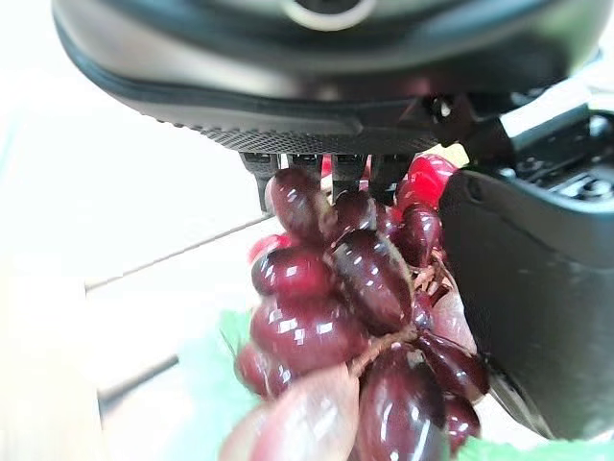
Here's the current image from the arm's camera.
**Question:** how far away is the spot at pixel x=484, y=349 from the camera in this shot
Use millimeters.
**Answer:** 81 mm

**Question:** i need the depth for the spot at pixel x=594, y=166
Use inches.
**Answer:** 1.9 in

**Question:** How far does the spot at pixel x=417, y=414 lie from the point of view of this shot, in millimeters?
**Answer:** 64 mm

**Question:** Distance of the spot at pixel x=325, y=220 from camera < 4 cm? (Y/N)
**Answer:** N

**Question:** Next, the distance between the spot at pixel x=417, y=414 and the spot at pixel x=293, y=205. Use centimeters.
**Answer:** 6.3 cm

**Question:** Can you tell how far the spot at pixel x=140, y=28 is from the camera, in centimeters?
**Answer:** 4.4 cm

